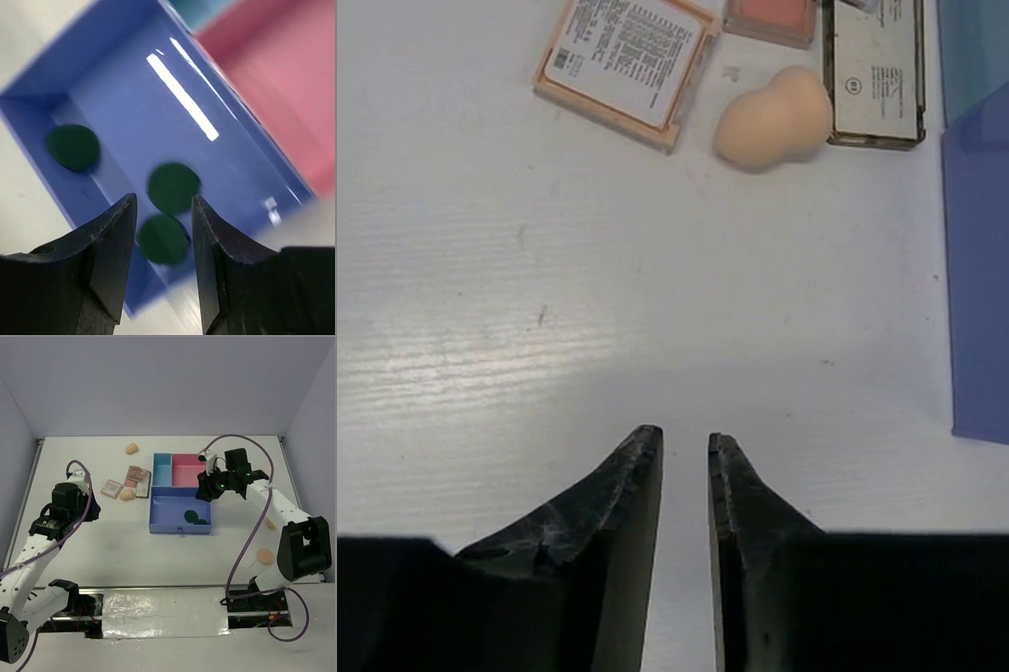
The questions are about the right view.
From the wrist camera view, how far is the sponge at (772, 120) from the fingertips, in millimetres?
186 millimetres.

